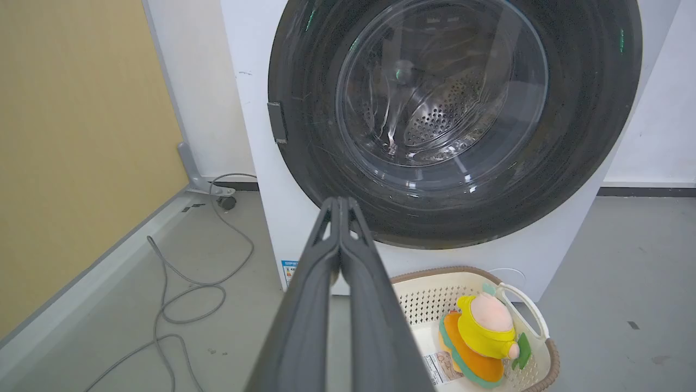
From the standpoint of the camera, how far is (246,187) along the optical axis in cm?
118.3

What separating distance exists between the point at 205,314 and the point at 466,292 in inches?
25.03

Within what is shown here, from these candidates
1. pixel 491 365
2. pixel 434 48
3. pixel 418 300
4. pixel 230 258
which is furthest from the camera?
pixel 230 258

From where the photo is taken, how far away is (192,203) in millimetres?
1138

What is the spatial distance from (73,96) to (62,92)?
0.03m

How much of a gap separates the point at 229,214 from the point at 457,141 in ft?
2.95

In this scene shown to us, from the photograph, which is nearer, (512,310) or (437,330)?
(512,310)

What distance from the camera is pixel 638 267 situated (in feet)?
2.35

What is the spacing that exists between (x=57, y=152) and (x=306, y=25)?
72.8 cm

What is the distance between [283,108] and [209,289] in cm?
60.3

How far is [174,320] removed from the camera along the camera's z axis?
2.165 feet

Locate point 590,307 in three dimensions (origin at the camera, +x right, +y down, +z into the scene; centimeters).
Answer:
(60.0, 29.4, 62.7)

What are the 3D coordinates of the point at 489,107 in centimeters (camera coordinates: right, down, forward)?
(23.8, -13.5, 44.2)

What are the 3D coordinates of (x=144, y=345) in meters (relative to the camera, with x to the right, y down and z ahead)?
(-0.476, 0.372, 0.603)

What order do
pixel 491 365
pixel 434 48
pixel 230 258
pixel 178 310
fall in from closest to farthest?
pixel 434 48 → pixel 491 365 → pixel 178 310 → pixel 230 258

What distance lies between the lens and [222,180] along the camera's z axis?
1.18 meters

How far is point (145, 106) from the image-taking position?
2.859 ft

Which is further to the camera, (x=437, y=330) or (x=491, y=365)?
(x=437, y=330)

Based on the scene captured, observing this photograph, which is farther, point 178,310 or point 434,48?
point 178,310

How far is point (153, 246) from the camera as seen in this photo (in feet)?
2.93

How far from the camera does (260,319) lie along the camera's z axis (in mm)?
653

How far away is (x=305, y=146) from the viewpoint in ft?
1.41

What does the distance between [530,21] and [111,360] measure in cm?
101.7
